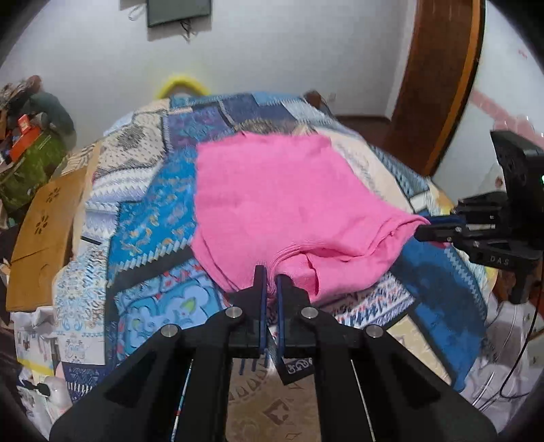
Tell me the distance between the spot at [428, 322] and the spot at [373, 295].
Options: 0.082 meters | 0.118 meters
0.082 meters

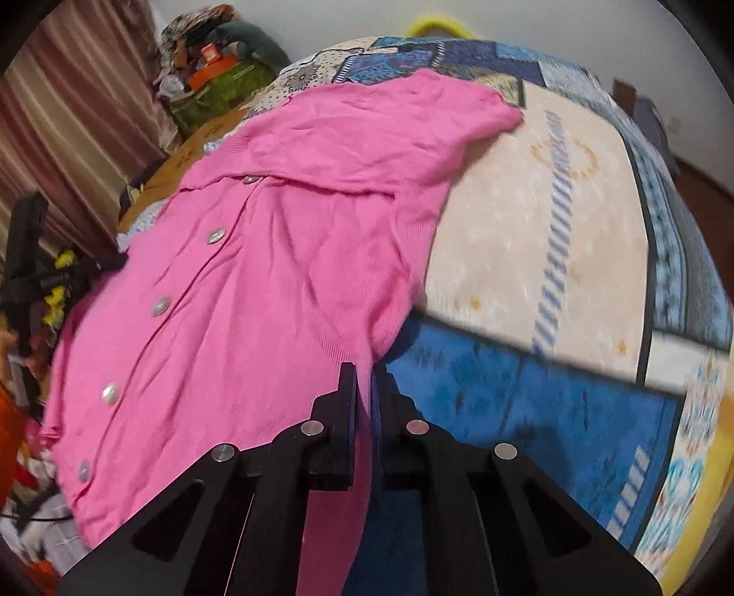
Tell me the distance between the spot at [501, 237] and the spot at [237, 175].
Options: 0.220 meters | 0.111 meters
0.220 meters

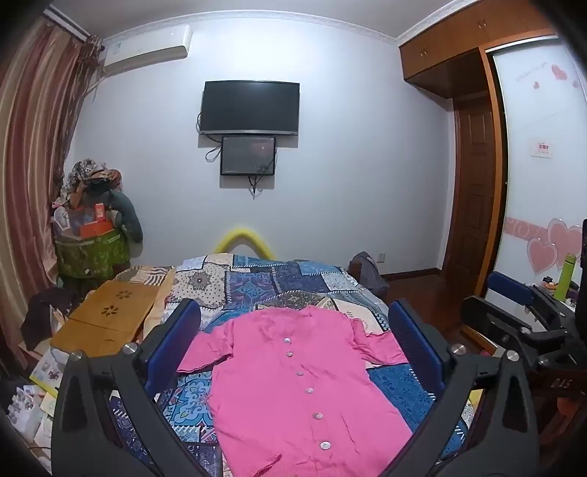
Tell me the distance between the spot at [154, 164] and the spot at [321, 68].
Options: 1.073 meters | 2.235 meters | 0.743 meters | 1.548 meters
1.548 meters

